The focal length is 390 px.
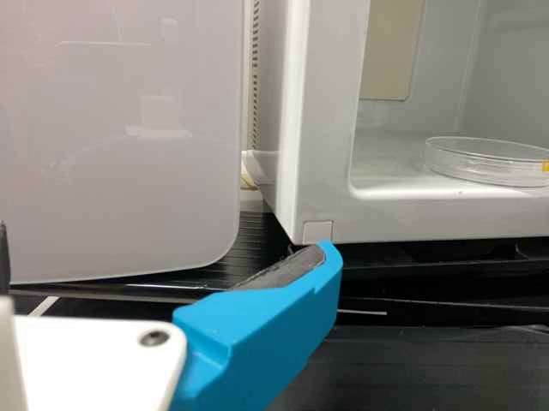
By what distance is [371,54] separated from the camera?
449 millimetres

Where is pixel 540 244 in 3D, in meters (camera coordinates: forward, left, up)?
(0.269, -0.185, -0.028)

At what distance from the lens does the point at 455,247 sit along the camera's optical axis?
0.859 ft

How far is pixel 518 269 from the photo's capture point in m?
0.256

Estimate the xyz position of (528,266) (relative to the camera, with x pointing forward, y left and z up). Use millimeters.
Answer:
(256, -168, -41)

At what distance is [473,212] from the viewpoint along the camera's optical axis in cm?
24.2

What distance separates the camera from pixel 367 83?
0.462m

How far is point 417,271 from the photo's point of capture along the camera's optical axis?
0.801 ft

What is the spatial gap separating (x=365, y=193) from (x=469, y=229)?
75 mm

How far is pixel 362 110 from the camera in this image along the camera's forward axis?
1.576ft

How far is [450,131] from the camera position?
49.2 centimetres

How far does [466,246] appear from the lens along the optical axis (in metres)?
0.262

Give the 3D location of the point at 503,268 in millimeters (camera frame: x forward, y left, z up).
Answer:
(254, -150, -42)
